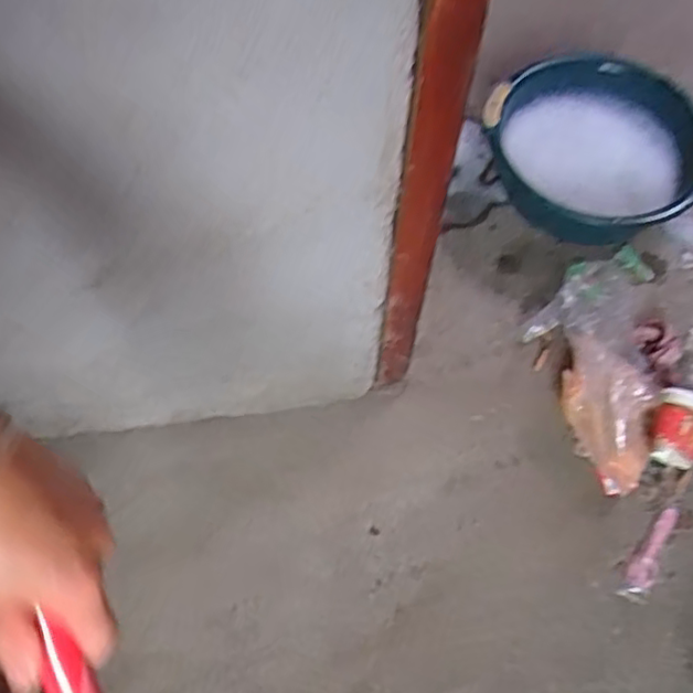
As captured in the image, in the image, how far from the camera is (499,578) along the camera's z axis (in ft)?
2.726

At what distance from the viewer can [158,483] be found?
89.5 centimetres

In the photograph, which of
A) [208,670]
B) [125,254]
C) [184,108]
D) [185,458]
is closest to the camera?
[184,108]

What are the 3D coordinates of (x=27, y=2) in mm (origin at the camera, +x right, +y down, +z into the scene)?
(-175, -189, 396)

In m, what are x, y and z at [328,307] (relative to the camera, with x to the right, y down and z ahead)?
(-0.018, -0.039, 0.709)

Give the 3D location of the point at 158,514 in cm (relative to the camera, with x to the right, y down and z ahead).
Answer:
(-23.0, 20.6, 88.3)

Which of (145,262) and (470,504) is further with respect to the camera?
(470,504)

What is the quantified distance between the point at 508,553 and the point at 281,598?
27.0 cm

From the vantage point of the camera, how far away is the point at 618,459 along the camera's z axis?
886 millimetres

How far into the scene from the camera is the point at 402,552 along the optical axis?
85.0cm

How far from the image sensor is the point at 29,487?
28.5cm

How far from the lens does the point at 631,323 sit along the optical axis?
93.7 cm

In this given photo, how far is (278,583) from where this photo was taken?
85.0cm

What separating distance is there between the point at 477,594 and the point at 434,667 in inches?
3.65

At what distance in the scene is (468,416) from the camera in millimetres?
927

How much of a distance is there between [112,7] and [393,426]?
24.61 inches

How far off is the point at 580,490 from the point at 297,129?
1.964 feet

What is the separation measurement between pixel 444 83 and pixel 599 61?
529mm

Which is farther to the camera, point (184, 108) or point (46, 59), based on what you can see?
point (184, 108)

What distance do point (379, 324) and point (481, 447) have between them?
0.235 m

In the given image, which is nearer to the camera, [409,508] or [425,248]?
[425,248]

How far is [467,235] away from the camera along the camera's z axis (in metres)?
1.001

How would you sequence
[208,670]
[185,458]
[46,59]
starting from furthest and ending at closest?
[185,458], [208,670], [46,59]
